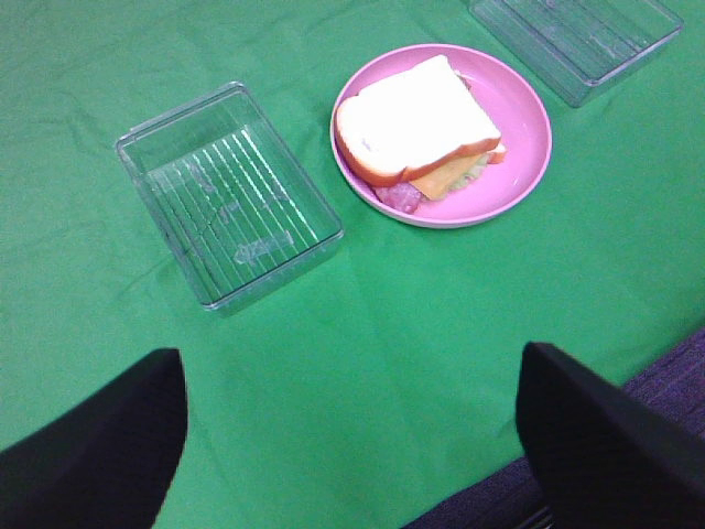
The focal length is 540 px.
the spot at pixel [574, 454] z-depth ... 9.6cm
measured depth of the spot at pixel [31, 273] ... 48.9cm
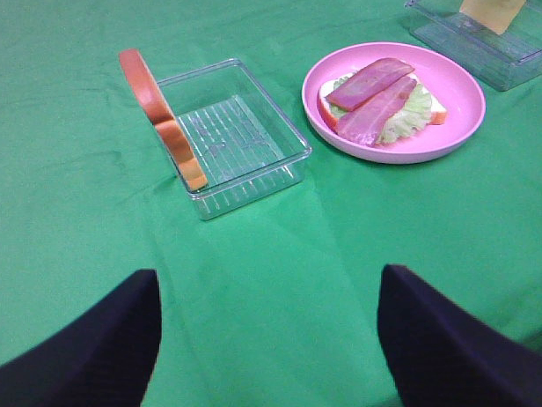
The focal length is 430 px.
the spot at pixel [507, 159] z-depth ... 48.3cm
measured depth of the spot at pixel [289, 348] ... 36.3cm
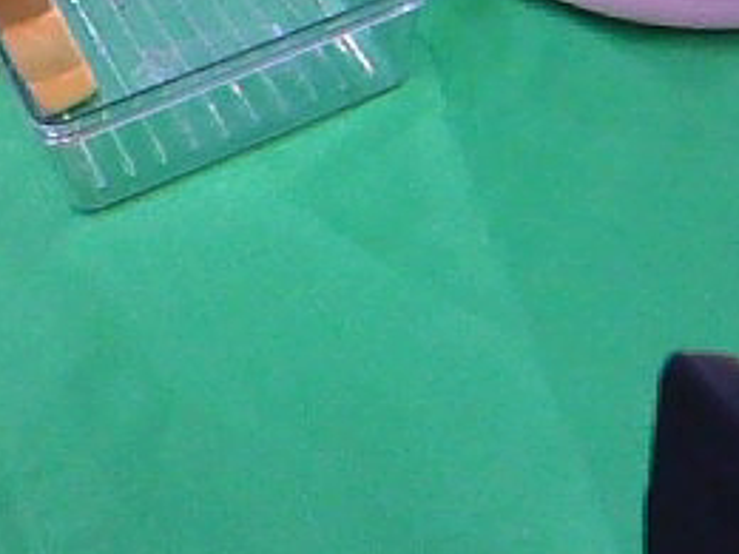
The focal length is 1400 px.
the spot at pixel [456, 473] z-depth ... 39.4cm
measured depth of the spot at pixel [166, 120] ... 42.7cm
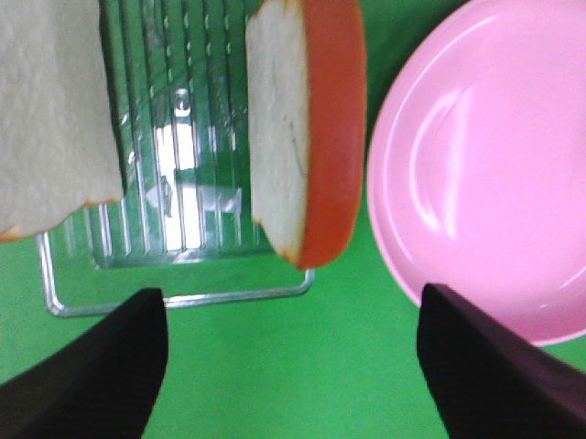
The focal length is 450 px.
the spot at pixel [325, 345] z-depth ... 29.9cm
measured depth of the spot at pixel [276, 90] ... 17.6cm
